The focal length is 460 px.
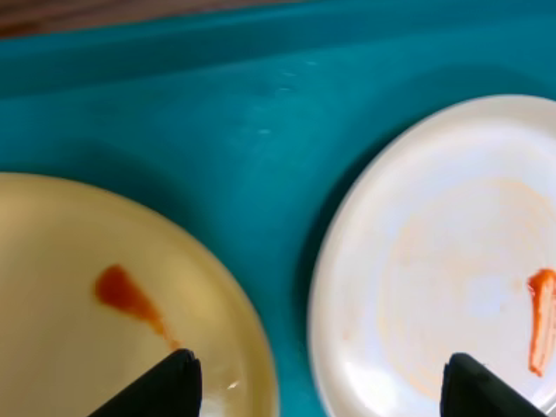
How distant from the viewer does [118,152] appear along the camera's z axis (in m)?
0.184

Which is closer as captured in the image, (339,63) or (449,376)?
(449,376)

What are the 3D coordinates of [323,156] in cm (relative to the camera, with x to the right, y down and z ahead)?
(2.1, -2.3, 20.0)

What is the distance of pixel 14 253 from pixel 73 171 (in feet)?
0.120

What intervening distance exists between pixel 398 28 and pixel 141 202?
13.2 centimetres

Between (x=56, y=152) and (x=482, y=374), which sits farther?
(x=56, y=152)

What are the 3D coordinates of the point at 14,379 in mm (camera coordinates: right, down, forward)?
(-100, 66, 183)

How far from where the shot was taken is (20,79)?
171 mm

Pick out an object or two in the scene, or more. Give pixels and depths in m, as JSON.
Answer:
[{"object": "tray", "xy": [278, 113], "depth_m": 0.195}, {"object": "yellow plate", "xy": [11, 310], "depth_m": 0.181}, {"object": "white plate", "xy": [476, 268], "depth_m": 0.213}]

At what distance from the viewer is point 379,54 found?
0.199 meters

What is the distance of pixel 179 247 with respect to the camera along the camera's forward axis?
0.586 feet

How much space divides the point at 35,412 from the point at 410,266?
166 millimetres

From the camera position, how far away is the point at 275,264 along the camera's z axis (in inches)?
7.88

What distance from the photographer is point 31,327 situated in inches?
7.19

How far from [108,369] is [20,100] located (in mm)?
109

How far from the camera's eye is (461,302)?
0.703ft

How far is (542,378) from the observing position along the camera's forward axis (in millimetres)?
229

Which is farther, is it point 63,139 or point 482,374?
point 63,139
